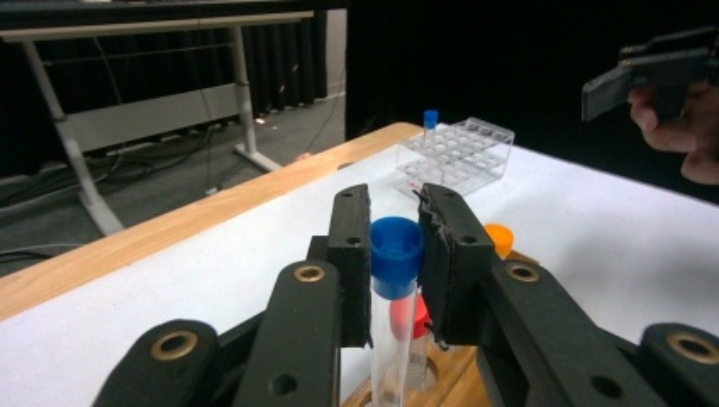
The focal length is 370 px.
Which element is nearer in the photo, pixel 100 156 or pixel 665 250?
pixel 665 250

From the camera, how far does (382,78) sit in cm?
155.8

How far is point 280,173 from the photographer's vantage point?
1.947 ft

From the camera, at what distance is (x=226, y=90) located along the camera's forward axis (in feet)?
5.781

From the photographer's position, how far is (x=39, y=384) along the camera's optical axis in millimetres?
266

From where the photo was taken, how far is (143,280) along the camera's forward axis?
357 millimetres

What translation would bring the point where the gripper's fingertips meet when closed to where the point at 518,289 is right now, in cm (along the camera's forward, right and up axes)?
(-4.7, 1.9, -0.8)

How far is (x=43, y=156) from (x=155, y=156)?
18.21 inches

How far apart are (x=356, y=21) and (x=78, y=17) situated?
93.2 centimetres

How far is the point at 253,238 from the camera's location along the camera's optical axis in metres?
0.419

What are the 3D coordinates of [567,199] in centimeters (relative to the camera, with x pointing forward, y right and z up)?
(51.3, 29.1, 0.7)

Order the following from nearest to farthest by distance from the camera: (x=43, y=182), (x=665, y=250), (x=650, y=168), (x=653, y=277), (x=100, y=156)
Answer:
1. (x=653, y=277)
2. (x=665, y=250)
3. (x=650, y=168)
4. (x=43, y=182)
5. (x=100, y=156)

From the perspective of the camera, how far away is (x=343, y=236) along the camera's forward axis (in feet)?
0.254

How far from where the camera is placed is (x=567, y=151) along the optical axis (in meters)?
1.012

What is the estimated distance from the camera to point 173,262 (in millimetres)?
382

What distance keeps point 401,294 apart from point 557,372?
4.8cm

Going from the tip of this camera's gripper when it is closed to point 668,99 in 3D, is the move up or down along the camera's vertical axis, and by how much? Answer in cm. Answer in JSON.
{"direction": "up", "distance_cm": 8.3}

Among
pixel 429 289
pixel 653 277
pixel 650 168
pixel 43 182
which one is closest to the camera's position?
pixel 429 289

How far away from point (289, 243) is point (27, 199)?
1.768 meters

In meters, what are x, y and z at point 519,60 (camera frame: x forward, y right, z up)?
(1.053, 0.461, 0.414)

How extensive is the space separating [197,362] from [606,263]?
0.458 m

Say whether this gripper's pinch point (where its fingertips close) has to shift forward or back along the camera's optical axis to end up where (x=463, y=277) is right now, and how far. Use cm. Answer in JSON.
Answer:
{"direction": "back", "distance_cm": 3.9}

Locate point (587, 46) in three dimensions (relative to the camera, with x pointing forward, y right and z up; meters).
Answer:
(0.901, 0.563, 0.389)

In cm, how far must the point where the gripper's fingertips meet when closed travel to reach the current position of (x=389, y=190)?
40.9

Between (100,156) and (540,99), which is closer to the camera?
(540,99)

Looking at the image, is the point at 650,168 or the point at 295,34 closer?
the point at 650,168

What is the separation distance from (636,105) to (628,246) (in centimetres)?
21.7
